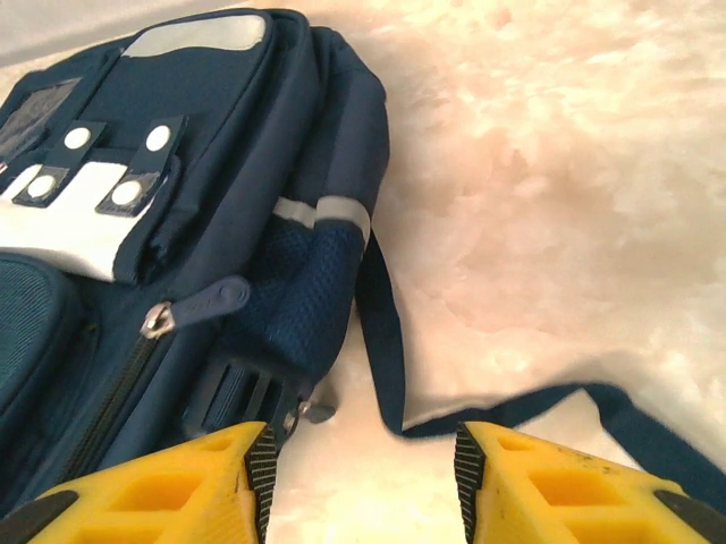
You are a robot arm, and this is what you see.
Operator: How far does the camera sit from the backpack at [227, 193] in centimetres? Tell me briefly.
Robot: 19.2cm.
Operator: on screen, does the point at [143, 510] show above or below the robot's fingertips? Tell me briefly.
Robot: The point at [143, 510] appears below the robot's fingertips in the picture.
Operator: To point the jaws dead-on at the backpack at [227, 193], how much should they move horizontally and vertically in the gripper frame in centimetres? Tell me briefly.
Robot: The move is 5.8cm to the left and 2.1cm up.
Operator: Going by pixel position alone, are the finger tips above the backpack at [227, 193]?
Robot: No.
